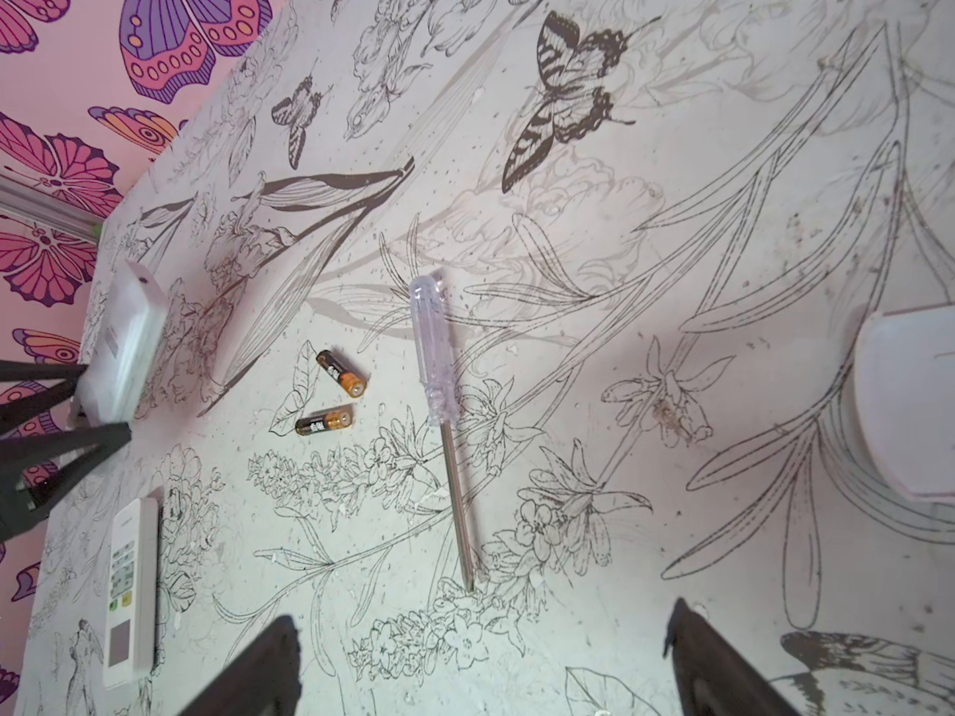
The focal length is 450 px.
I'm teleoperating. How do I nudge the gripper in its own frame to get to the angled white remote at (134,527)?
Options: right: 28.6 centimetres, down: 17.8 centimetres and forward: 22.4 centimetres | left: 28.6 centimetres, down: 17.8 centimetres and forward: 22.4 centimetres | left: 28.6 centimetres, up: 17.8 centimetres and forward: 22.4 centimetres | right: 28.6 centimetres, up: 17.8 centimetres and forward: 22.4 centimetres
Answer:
left: 28.6 centimetres, down: 17.8 centimetres and forward: 22.4 centimetres
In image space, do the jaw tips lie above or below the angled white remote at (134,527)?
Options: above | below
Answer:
below
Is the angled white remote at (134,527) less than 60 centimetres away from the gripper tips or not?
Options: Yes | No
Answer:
Yes
